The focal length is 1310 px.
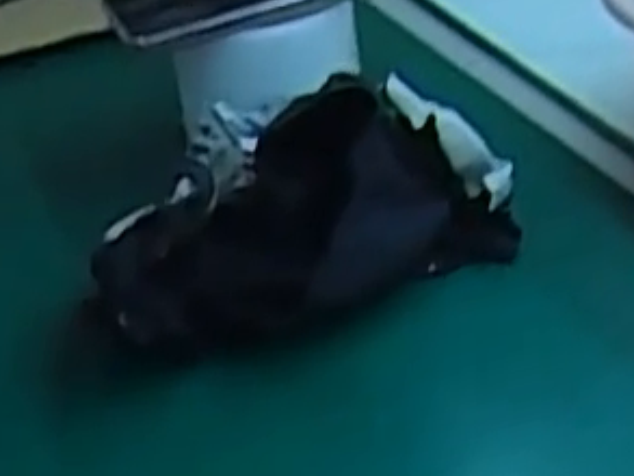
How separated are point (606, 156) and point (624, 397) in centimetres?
11.0

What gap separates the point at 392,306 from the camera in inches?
19.63

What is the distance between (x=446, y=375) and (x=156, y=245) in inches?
5.32

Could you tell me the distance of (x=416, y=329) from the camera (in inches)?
20.00

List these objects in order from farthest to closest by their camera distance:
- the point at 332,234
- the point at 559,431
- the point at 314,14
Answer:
the point at 314,14 > the point at 559,431 > the point at 332,234

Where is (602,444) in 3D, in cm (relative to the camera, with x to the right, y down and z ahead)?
(11.4, 8.2, 52.3)

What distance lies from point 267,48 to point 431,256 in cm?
13.2

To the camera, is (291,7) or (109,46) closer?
(291,7)

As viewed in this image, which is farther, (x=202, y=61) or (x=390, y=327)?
(x=202, y=61)

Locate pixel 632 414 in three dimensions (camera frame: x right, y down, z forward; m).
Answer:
(0.125, 0.070, 0.518)

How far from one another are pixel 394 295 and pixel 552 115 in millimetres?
172

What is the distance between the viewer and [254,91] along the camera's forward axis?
1.906 ft

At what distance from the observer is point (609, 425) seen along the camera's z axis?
1.710ft

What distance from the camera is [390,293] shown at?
1.629 feet

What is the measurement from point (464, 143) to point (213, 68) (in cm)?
12.4

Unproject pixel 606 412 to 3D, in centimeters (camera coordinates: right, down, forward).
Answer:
(11.5, 6.9, 52.1)

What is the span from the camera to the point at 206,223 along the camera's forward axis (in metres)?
0.49

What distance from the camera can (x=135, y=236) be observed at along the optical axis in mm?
464

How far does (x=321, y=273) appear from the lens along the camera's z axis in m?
0.47

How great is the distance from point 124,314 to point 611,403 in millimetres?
199

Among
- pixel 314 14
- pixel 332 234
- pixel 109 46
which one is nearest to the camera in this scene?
pixel 332 234

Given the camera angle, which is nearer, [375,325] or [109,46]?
[375,325]

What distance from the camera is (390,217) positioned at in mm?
507
